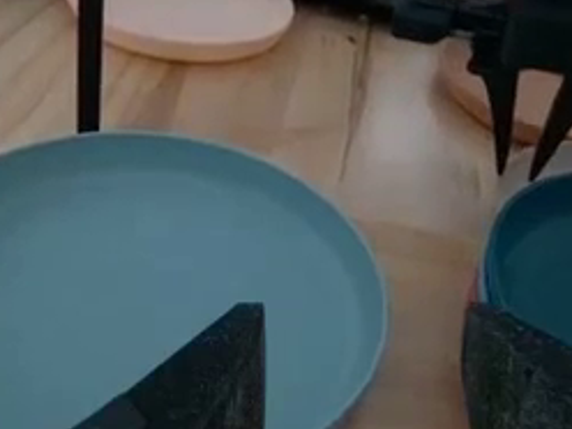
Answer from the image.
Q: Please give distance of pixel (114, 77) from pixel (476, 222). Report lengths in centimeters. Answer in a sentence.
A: From pixel (114, 77) to pixel (476, 222) it is 26.3 cm.
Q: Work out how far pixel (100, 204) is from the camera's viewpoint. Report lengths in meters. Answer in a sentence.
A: The camera sees pixel (100, 204) at a depth of 0.330 m.
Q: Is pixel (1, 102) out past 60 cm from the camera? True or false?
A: false
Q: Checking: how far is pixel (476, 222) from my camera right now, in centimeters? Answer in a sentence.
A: From the lens, pixel (476, 222) is about 45.6 cm away.
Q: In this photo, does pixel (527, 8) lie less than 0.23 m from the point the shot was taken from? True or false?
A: false
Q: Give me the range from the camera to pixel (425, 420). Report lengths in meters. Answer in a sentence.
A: The estimated depth of pixel (425, 420) from the camera is 0.271 m.
